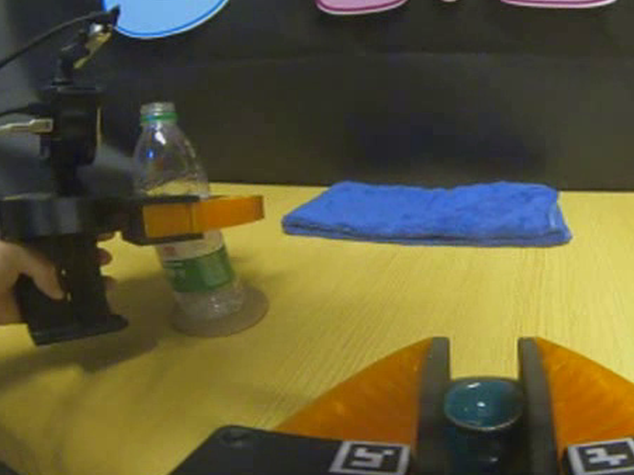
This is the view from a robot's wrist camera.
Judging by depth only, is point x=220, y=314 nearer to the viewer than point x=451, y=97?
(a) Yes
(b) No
(a)
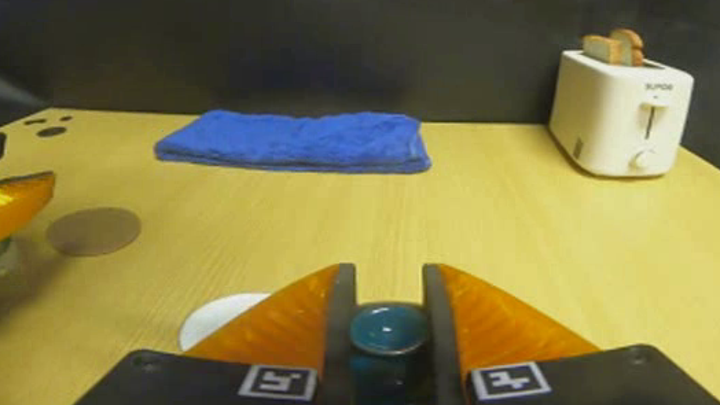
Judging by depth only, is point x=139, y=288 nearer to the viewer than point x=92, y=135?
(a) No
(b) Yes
(b)
